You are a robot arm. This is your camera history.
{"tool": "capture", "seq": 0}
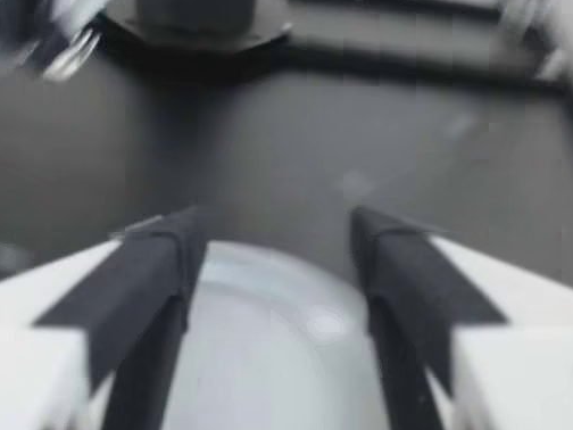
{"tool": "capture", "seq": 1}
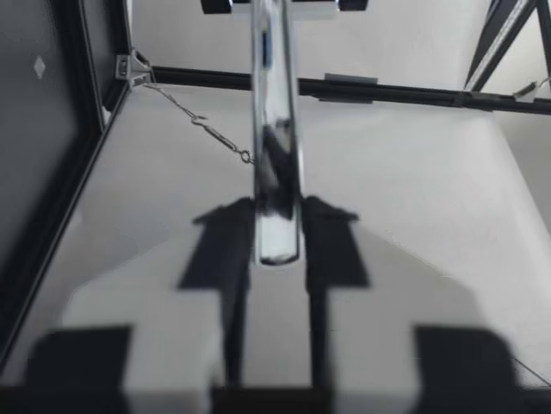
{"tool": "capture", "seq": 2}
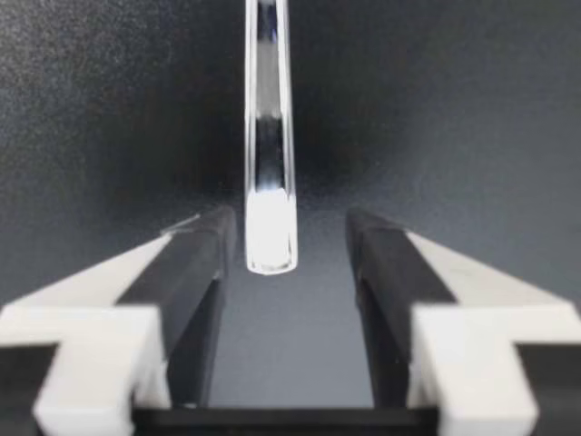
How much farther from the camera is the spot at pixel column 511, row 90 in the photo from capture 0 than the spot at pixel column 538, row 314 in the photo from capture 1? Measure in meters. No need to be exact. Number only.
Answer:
0.17
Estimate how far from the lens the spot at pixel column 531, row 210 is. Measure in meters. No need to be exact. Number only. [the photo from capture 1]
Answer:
0.76
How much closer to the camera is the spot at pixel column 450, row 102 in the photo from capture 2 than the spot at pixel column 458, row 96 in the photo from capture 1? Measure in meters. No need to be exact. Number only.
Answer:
0.75
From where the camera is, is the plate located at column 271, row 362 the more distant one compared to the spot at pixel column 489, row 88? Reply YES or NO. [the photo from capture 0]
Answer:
NO
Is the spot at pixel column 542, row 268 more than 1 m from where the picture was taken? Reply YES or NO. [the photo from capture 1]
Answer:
NO
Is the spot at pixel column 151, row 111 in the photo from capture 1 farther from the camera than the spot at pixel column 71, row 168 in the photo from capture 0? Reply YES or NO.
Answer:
YES
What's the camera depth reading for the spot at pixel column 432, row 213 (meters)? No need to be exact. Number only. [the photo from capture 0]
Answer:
0.60
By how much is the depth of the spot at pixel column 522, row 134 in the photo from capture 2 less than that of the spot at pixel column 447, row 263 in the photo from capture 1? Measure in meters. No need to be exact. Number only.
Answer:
0.51
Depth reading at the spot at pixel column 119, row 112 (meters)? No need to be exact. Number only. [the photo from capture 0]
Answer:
0.63
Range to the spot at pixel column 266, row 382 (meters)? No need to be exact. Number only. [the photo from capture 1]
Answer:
0.55
